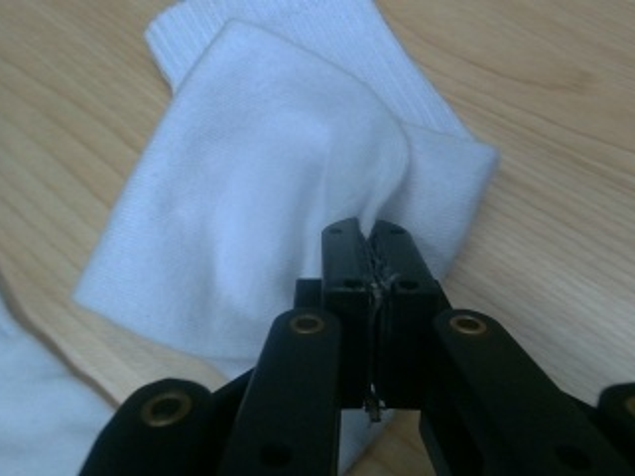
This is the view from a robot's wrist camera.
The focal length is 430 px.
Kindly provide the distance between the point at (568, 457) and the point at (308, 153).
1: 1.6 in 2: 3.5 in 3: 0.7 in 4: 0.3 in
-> 2: 3.5 in
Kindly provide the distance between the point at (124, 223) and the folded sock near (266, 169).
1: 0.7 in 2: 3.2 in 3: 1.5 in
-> 3: 1.5 in
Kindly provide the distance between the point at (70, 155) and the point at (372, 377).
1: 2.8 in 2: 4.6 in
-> 2: 4.6 in
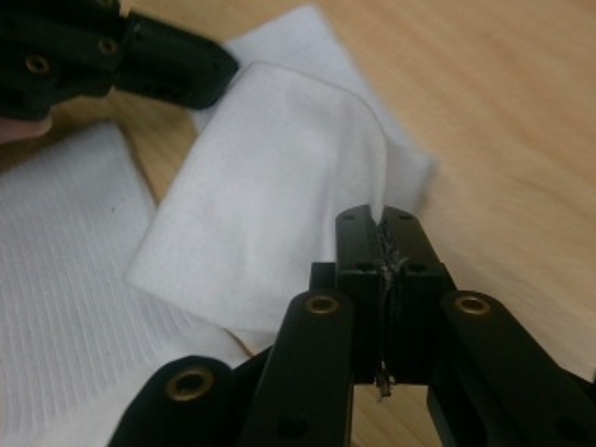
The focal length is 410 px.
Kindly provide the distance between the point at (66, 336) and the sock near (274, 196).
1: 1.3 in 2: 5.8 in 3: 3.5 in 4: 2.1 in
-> 3: 3.5 in
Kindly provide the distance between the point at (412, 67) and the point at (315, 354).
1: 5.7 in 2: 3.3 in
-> 1: 5.7 in
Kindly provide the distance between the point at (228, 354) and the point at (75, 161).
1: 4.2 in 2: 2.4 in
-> 1: 4.2 in
